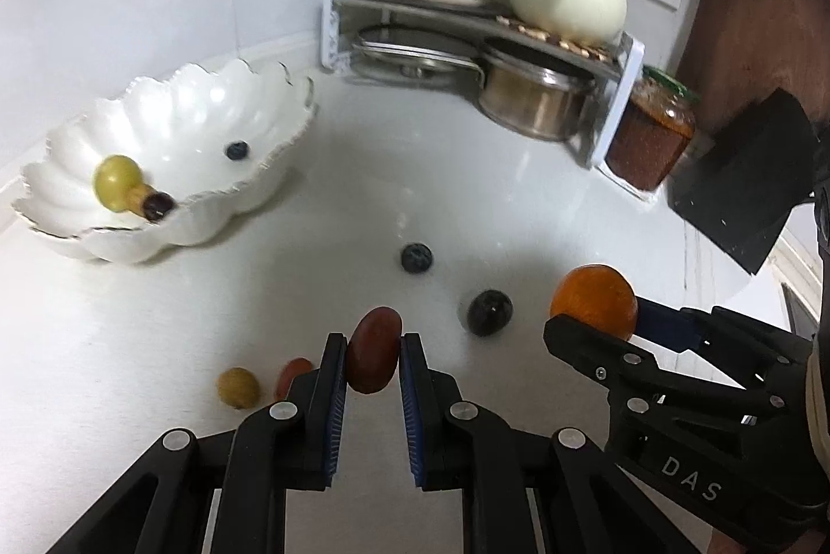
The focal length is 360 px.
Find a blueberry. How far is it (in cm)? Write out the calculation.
Location: (490, 310)
Endpoints: (470, 331), (506, 295)
Apparent span = sqrt((506 - 470)**2 + (331 - 295)**2) = 51 px
Physical span ~ 3.1 cm
Depth = focal length * physical span / apparent span = 360 * 3.1 / 51 = 21.9 cm
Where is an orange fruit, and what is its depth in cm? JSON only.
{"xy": [593, 294], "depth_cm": 13.1}
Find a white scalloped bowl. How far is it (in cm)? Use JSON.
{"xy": [175, 127], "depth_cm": 34.1}
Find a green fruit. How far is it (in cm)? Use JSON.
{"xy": [118, 174], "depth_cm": 23.3}
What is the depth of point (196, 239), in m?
0.218
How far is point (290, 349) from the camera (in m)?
0.199
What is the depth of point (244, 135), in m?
0.330
